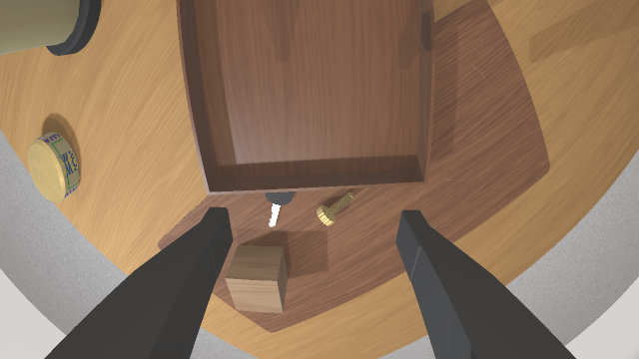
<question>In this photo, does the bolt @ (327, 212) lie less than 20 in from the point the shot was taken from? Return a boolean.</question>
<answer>True</answer>
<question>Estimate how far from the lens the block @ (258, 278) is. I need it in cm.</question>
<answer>23</answer>
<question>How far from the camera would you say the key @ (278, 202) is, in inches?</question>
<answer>10</answer>
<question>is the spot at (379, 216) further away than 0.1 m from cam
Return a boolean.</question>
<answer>True</answer>
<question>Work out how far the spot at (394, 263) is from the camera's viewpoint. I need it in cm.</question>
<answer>29</answer>
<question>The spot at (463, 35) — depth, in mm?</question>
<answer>182</answer>
